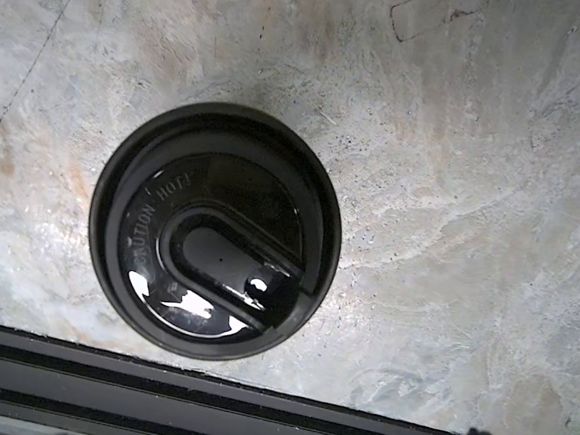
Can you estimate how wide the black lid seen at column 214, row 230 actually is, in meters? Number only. 0.089
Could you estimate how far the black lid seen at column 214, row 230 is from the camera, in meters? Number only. 0.138
